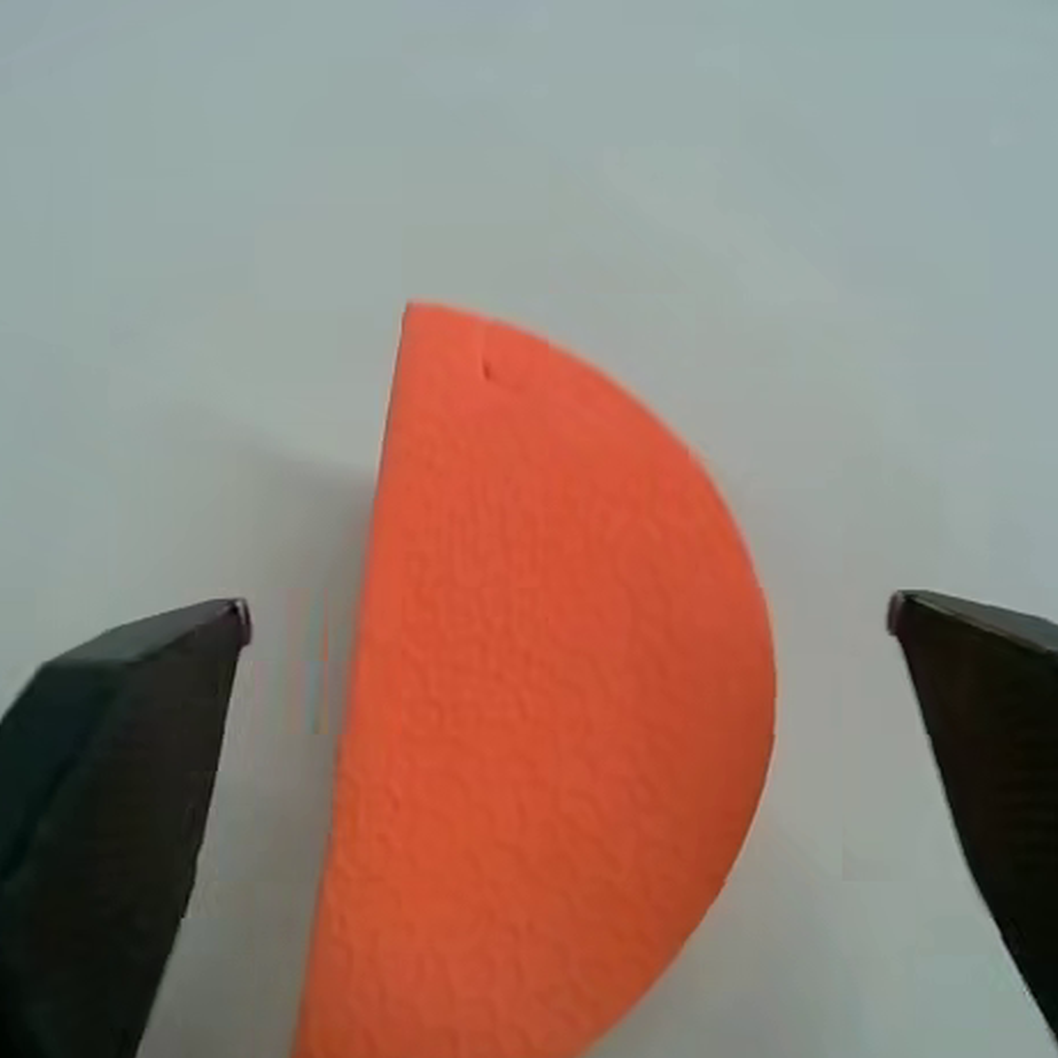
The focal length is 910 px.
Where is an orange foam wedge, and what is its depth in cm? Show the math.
Pixel: (542, 756)
Edges: (349, 700), (767, 763)
Size in pixels = sqrt((767 - 349)^2 + (763 - 700)^2) = 423 px
True size ≈ 4.6 cm
Depth = focal length * true size / size in pixels = 910 * 4.6 / 423 = 9.9 cm
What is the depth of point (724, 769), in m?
0.10
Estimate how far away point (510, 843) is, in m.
0.09
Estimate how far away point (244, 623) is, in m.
0.10
